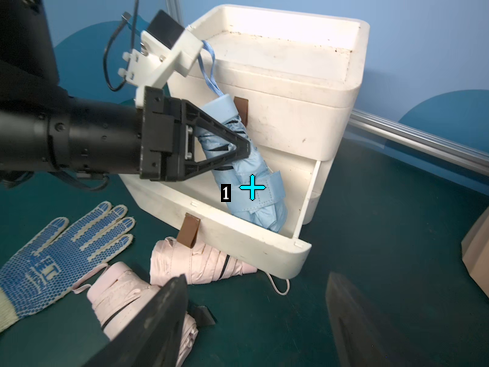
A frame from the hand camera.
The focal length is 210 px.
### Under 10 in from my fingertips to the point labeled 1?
Yes.

